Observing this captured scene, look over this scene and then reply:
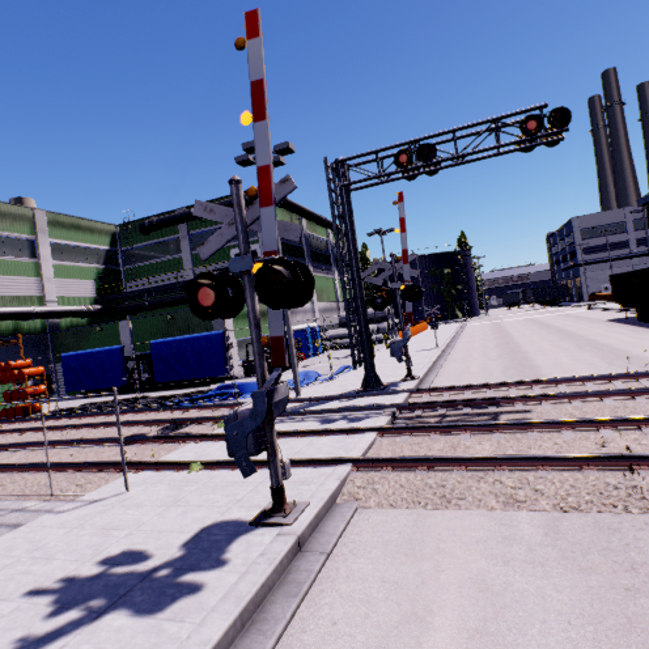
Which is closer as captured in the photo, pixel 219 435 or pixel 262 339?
pixel 262 339

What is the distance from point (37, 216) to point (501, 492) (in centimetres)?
3919

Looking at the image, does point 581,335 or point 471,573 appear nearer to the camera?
point 471,573

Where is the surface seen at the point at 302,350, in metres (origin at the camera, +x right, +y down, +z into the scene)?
(-1.78, 2.14, 36.06)

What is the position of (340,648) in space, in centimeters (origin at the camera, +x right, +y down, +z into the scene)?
(16, 304, 404)

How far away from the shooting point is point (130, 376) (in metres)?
30.0

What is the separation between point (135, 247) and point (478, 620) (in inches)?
1693

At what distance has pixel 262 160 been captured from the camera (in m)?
6.19

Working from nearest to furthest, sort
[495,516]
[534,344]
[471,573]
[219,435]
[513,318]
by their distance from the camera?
[471,573], [495,516], [219,435], [534,344], [513,318]

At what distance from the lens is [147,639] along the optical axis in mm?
4221

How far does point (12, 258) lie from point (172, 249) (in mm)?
11913

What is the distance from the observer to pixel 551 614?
4003 mm

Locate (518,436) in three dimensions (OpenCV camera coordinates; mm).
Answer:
(4060, 2321, 8646)

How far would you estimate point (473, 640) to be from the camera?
3.86 metres

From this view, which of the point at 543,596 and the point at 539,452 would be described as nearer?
the point at 543,596

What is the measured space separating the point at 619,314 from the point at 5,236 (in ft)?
166

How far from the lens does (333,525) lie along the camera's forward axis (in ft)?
20.6

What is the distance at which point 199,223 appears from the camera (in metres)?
38.1

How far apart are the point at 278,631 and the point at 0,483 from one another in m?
9.86

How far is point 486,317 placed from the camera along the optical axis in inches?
2682

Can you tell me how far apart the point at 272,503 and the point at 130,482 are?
443 cm

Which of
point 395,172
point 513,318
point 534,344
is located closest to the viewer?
point 395,172

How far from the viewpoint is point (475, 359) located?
71.7 feet
